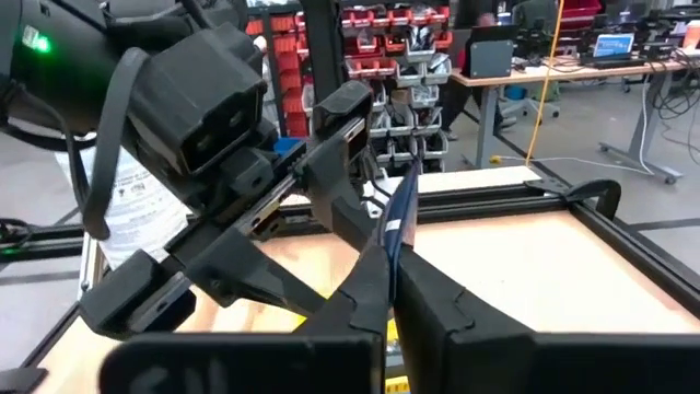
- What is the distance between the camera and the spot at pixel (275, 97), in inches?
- That's 97.2 in.
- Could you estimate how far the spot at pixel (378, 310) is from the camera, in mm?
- I'd estimate 65 mm.
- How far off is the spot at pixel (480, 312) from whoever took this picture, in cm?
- Maybe 6.4 cm.
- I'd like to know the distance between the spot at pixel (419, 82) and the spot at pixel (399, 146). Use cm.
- That's roughly 42.1 cm.
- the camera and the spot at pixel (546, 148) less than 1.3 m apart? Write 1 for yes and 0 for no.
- 0
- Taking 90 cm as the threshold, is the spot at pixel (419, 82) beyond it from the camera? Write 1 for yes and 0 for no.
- 1
